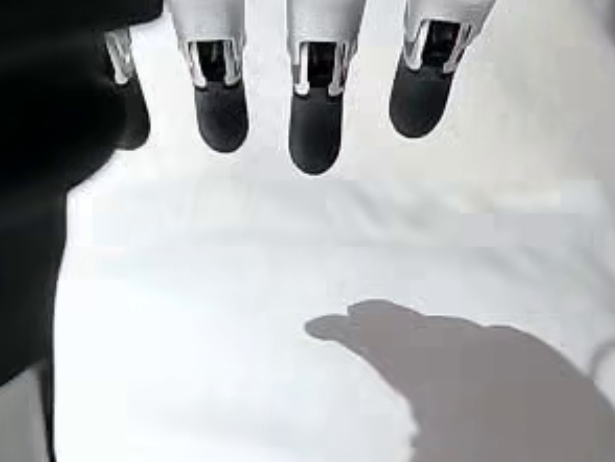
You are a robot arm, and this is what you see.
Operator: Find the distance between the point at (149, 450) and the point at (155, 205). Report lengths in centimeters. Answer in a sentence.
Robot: The distance from the point at (149, 450) to the point at (155, 205) is 13.1 cm.
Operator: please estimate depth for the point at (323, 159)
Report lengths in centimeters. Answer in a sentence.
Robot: In camera coordinates, the point at (323, 159) has a depth of 19.8 cm.
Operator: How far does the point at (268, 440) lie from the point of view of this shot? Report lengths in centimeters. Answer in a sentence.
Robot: The camera is separated from the point at (268, 440) by 27.4 cm.
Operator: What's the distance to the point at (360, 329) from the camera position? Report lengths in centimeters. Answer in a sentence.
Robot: In this image, the depth of the point at (360, 329) is roughly 29.8 cm.
